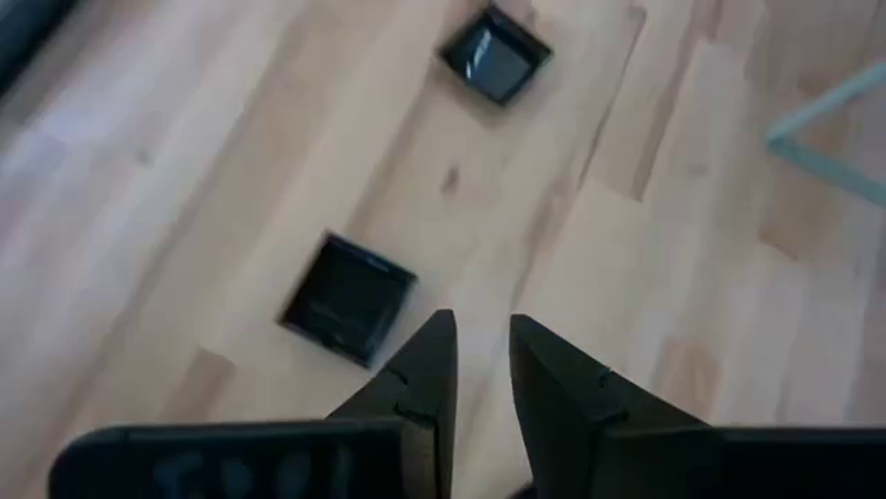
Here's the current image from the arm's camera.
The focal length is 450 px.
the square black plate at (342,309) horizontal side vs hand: Left
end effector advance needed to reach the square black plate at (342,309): 13.9 cm
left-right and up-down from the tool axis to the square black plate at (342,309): Left by 7.2 cm, down by 6.5 cm
